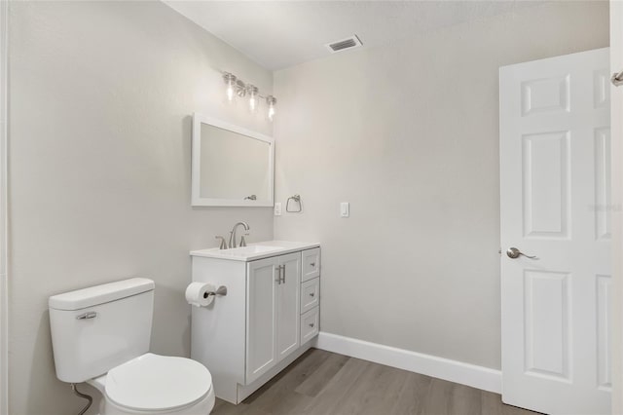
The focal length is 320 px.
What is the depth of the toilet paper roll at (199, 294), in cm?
189.0
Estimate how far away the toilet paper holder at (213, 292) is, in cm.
192.9
